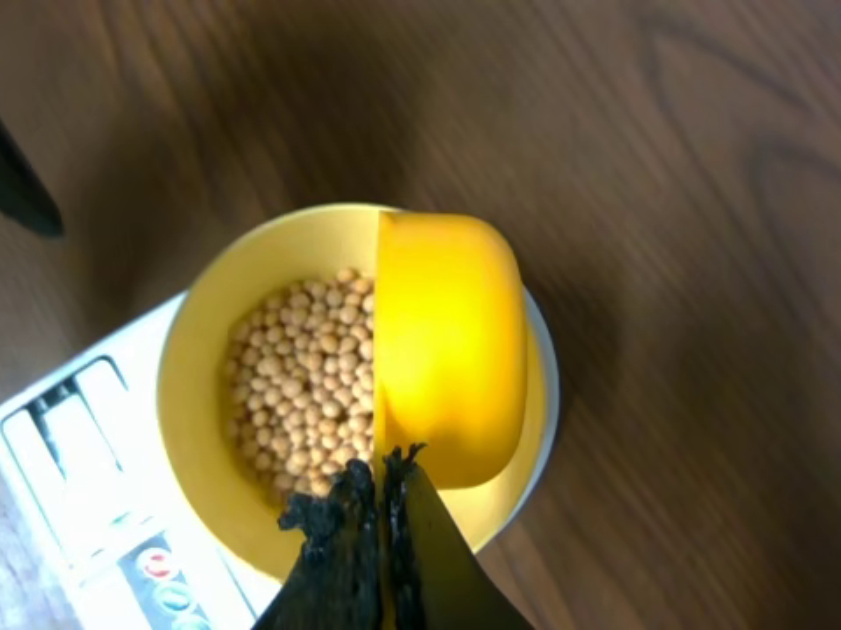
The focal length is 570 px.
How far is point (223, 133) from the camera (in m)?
0.278
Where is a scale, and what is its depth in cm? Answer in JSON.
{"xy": [151, 578], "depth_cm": 22.0}
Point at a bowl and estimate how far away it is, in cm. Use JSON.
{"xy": [316, 242], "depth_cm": 19.3}
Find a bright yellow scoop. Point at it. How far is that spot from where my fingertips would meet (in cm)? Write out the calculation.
Where the fingertips would meet: at (361, 520), depth ≈ 9.5 cm
Bright yellow scoop: at (451, 324), depth ≈ 11.5 cm
Forward = object depth - fingertip depth = 11.5 - 9.5 = 2.0 cm
Right of the fingertips ≈ 1.8 cm
Down from the fingertips ≈ -3.2 cm
Straight-line distance = √(forward² + right² + down²) = √(2.0² + 1.8² + (-3.2)²) = 4.2 cm
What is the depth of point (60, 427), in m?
0.230
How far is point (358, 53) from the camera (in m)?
0.290
